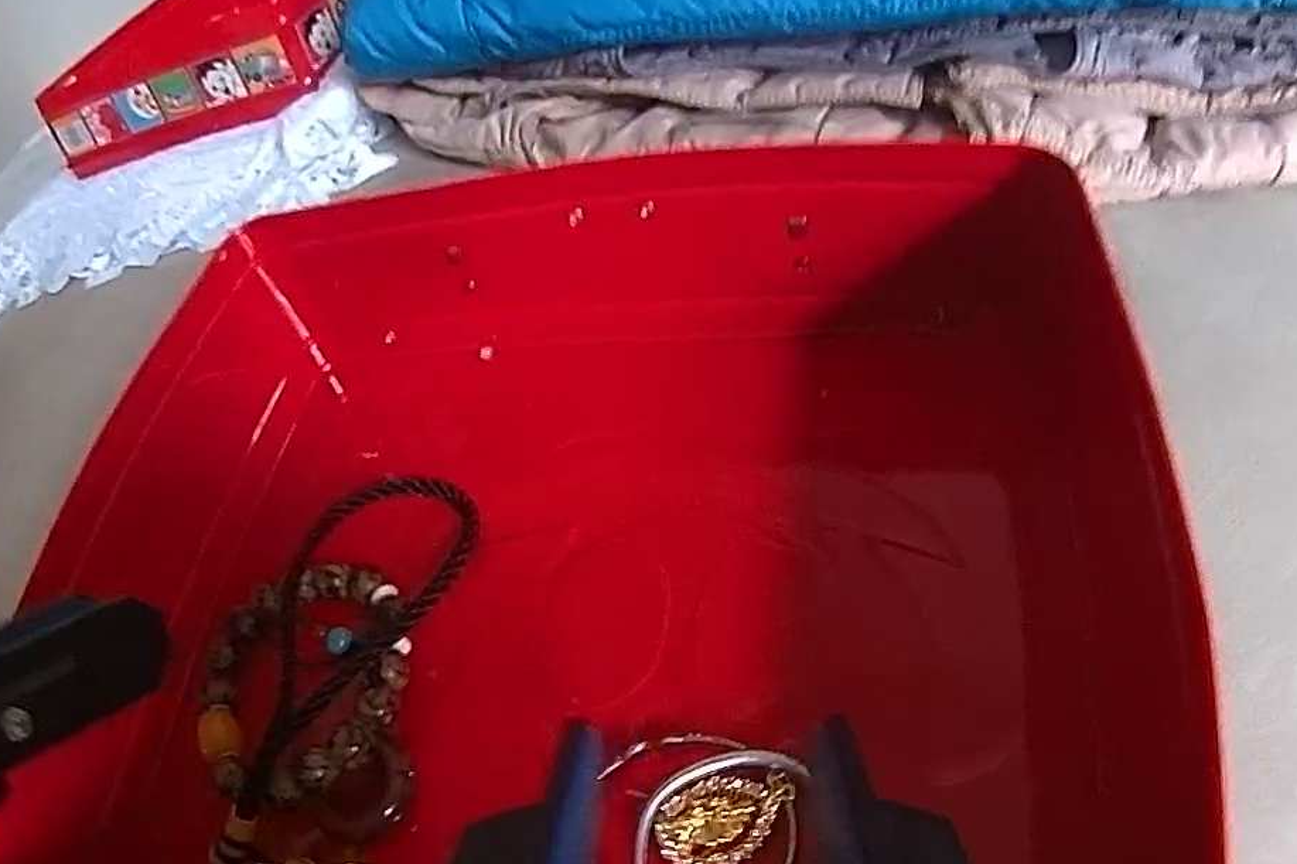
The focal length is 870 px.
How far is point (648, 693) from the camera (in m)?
0.204
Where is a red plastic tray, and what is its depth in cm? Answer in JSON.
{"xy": [794, 432], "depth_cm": 24.1}
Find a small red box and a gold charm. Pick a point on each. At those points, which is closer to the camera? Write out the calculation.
Small red box: at (245, 36), depth ≈ 36.4 cm
Gold charm: at (716, 822), depth ≈ 17.7 cm
Compare the depths: 17.7 < 36.4
Answer: gold charm
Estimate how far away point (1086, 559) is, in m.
0.185
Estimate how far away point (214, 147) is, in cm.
38.3
